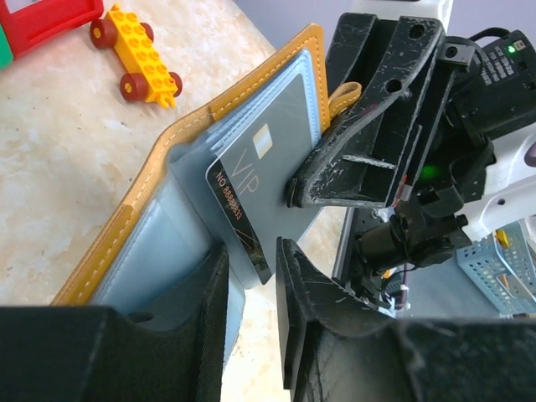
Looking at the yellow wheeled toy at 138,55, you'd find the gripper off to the right in this shot.
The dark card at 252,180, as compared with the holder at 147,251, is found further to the right in the image.
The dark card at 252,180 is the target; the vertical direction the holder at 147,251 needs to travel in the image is up.
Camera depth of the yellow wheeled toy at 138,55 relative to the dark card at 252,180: farther.
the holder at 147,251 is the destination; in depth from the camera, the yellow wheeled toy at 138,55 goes closer
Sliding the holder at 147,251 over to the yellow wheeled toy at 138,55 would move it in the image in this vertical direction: up.
